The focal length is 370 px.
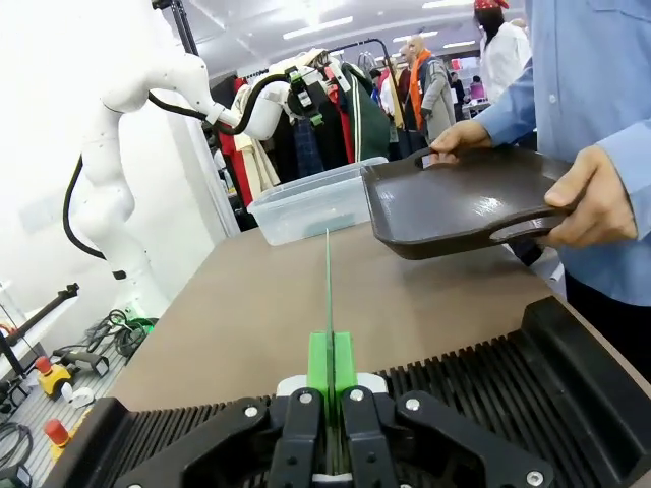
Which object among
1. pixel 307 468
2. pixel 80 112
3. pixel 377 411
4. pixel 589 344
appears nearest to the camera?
pixel 307 468

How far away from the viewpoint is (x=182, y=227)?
6.441 feet

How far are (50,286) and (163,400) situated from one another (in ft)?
7.452

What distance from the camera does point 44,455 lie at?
483 mm

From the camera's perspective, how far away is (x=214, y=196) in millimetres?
2160

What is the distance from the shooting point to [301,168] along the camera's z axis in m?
1.931

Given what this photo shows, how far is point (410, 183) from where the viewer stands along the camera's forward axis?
0.599m

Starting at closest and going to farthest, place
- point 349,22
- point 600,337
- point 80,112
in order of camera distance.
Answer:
1. point 600,337
2. point 80,112
3. point 349,22

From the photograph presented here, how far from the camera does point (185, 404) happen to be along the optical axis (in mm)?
368

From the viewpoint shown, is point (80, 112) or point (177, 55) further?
point (80, 112)

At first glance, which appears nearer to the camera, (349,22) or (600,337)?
(600,337)

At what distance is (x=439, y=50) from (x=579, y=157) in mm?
9338

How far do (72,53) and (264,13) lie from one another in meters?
2.813

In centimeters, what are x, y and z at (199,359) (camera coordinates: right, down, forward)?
(-16.8, 14.4, 45.6)

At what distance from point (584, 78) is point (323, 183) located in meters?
0.678

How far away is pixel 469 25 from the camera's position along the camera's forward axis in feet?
20.292

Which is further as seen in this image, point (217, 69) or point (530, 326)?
point (217, 69)

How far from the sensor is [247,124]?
2.599ft

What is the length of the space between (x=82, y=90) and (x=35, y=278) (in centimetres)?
123.2

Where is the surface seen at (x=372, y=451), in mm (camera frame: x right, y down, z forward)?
(11, 49, 80)

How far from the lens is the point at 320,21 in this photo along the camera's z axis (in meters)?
4.750

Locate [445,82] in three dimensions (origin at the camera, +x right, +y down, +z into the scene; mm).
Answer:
(1048, -1491, 2880)

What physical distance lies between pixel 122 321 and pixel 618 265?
42.01 inches
